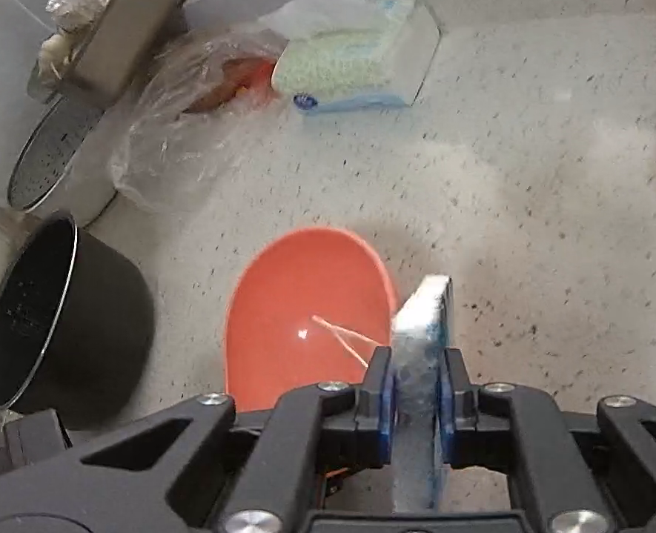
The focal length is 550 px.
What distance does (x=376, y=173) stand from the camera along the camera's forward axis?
437mm

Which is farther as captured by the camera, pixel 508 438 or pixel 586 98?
pixel 586 98

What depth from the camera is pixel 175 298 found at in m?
0.528

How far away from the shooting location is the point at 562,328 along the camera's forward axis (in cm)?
29.3

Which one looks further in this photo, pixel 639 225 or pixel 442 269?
pixel 442 269

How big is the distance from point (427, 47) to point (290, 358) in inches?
11.29

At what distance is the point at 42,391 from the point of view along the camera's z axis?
0.429 meters

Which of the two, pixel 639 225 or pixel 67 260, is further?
pixel 67 260

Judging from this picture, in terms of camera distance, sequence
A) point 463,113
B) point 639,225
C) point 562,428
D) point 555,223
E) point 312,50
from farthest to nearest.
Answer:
1. point 312,50
2. point 463,113
3. point 555,223
4. point 639,225
5. point 562,428

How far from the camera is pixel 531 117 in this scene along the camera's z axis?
1.205 ft

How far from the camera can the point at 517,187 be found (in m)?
0.351

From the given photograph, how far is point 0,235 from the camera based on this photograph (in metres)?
0.654

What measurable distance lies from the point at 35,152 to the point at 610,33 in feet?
2.634

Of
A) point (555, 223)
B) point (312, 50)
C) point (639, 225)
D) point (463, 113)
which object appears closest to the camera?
point (639, 225)

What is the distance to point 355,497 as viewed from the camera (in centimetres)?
32.6

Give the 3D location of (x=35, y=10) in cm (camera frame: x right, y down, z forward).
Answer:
(-50.5, -40.8, 76.0)

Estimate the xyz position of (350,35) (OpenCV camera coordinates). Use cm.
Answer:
(1.5, -19.6, 44.6)

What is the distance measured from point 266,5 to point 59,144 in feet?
1.296

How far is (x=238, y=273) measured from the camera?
0.486 m

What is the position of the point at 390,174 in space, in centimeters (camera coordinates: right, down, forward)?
(4.8, -7.2, 42.6)

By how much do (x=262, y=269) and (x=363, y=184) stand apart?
14.0 centimetres

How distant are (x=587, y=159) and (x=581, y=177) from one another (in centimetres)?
1.4

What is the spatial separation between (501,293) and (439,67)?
0.732 ft
